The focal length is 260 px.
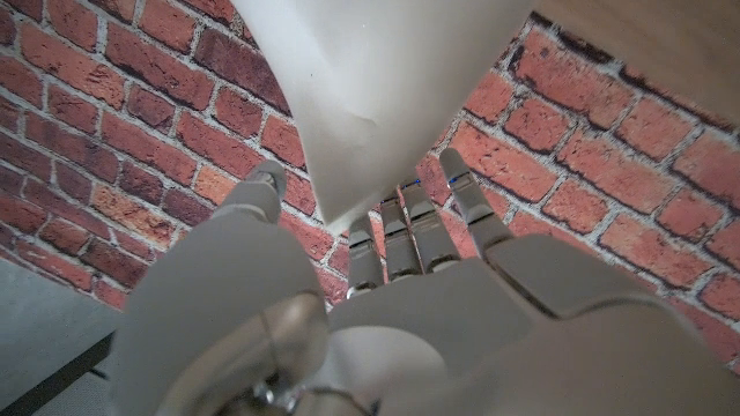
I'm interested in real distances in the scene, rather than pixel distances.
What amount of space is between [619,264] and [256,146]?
0.658 metres

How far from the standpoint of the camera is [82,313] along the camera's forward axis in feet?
3.298

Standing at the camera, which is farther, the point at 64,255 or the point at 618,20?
the point at 64,255

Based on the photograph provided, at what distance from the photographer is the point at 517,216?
1.439ft

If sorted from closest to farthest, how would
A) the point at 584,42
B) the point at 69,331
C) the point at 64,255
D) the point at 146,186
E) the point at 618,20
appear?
the point at 618,20
the point at 584,42
the point at 146,186
the point at 64,255
the point at 69,331

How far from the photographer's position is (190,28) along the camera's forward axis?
1.368 ft

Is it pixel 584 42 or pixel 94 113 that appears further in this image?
pixel 94 113

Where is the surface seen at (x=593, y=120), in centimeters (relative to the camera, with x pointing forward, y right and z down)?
(38.9, 34.7, -13.1)

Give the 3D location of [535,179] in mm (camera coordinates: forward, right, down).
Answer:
(420, 280, -53)

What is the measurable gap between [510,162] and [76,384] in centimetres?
163.2

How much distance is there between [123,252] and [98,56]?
1.139ft

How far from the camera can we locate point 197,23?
16.33 inches

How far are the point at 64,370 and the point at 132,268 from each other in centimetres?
93.9

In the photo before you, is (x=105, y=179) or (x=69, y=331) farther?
(x=69, y=331)

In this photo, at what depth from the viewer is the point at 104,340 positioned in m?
1.162

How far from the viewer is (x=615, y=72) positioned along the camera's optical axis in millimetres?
371

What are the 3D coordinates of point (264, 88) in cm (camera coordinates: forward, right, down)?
(43.1, -16.8, -19.6)

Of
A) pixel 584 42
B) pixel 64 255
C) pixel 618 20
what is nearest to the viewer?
pixel 618 20

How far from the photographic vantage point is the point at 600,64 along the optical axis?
371mm

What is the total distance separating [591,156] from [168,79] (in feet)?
2.312

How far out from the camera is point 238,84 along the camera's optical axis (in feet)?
1.424

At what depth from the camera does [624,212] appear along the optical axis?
0.417 meters

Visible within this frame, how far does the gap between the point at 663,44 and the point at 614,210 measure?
221 millimetres
